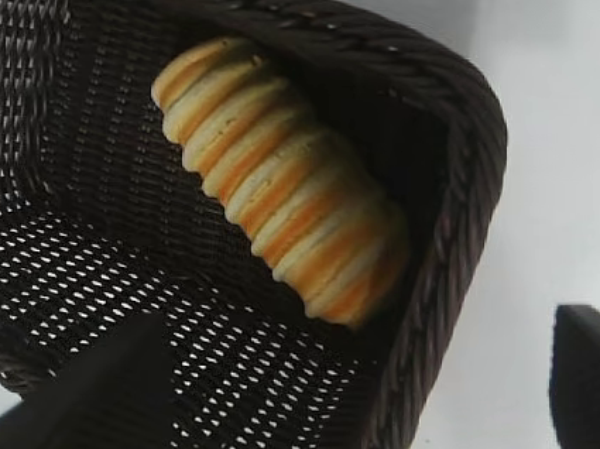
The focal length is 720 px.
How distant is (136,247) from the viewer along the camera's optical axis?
1.243 feet

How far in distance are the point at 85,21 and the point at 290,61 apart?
117 mm

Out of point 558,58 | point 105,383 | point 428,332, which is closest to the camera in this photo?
point 105,383

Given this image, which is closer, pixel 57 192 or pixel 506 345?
pixel 506 345

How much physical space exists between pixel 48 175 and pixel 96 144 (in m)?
0.036

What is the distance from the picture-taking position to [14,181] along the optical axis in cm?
39.2

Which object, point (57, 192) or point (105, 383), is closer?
point (105, 383)

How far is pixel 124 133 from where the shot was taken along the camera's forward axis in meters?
0.372

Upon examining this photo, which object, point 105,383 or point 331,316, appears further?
point 331,316

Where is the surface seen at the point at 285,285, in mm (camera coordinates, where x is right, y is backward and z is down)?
(-7, -346, 29)

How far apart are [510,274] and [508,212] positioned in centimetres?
2.7

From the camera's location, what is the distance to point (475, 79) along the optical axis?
0.671 feet

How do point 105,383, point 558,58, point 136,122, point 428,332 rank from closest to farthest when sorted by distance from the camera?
point 105,383 < point 428,332 < point 558,58 < point 136,122

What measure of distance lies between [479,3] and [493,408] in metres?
0.174

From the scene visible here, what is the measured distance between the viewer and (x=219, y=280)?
0.361 metres

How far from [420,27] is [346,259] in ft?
0.349

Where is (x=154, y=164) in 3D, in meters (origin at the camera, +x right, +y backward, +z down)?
(-0.073, -0.368, -0.030)

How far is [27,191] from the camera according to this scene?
1.298 ft

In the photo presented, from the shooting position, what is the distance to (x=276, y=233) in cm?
29.9

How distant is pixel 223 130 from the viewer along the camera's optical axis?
0.302 meters

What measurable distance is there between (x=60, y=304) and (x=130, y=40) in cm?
13.2

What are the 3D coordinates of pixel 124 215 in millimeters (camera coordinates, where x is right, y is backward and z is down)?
(-89, -379, -5)

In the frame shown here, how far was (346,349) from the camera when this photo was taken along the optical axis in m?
0.337
